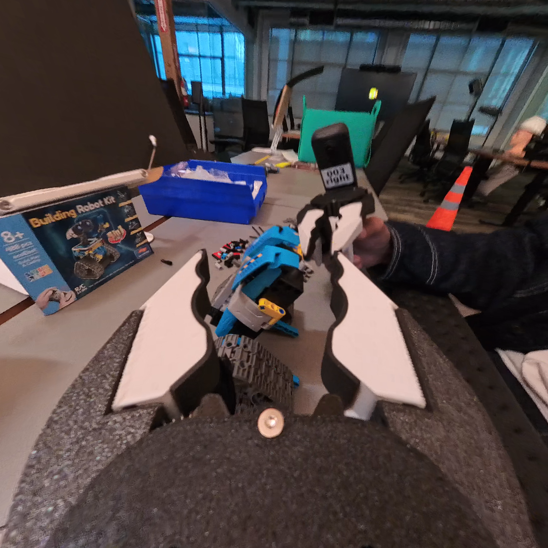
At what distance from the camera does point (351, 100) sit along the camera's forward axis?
4.923 m

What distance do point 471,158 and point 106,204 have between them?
444.7cm

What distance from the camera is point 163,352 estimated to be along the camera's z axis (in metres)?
0.072

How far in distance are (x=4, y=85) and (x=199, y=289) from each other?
0.402 m

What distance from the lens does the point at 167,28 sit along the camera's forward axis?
324.0 centimetres

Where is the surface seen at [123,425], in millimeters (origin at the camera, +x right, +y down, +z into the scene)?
(-36, 36, 54)

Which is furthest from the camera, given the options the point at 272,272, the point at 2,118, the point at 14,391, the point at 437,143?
the point at 437,143

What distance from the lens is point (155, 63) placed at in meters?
4.571

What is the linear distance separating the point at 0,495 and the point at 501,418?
0.418m

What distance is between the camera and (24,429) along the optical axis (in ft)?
0.661

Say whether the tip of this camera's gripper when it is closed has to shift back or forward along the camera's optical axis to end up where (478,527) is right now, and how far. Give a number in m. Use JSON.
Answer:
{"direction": "back", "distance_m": 0.114}

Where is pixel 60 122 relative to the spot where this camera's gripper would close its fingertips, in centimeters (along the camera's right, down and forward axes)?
(-29.0, -19.1, 16.0)

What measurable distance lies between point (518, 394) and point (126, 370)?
44.3 centimetres

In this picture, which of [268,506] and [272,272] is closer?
[268,506]

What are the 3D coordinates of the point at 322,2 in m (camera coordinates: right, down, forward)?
(0.951, -5.264, 4.465)

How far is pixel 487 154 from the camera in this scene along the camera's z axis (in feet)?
8.970

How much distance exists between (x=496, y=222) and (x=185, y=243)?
3799 mm

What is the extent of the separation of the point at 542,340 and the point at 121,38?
79.6cm

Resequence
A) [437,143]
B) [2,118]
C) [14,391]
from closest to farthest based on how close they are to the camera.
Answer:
1. [14,391]
2. [2,118]
3. [437,143]

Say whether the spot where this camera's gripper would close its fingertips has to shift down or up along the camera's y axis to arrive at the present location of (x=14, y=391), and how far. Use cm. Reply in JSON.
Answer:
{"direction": "down", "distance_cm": 13.0}

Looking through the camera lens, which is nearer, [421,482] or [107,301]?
[421,482]

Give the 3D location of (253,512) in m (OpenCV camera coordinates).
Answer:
(-0.004, 0.041, 0.040)

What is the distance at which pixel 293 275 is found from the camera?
0.180 metres

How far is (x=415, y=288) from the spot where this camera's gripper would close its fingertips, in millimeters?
330

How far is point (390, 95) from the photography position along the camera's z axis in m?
4.592

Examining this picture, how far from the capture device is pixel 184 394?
6.4 cm

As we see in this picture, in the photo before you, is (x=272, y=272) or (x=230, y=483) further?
(x=272, y=272)
